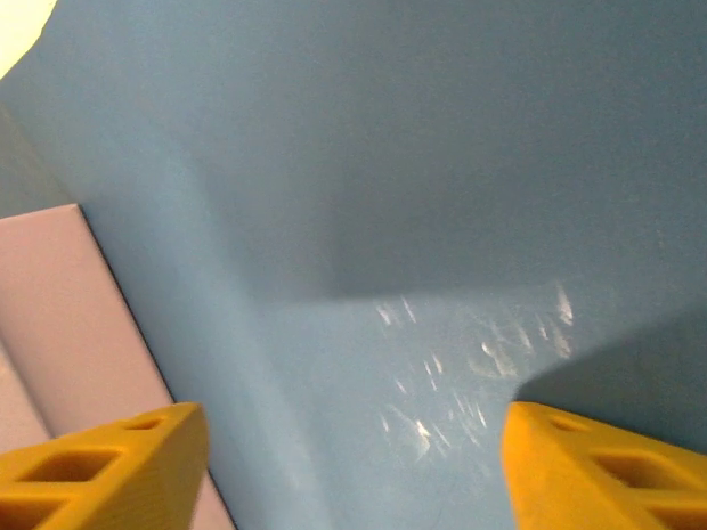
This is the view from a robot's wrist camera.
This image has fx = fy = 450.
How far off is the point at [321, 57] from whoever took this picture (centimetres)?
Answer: Somewhere near 8.9 centimetres.
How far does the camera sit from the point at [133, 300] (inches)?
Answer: Estimated at 6.3 inches.
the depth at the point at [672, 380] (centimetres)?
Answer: The point at [672, 380] sits about 7.4 centimetres away.
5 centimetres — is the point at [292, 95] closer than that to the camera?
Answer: No
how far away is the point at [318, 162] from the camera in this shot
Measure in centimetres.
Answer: Close to 9.8 centimetres.
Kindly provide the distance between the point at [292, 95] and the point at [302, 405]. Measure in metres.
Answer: 0.083 metres or so.
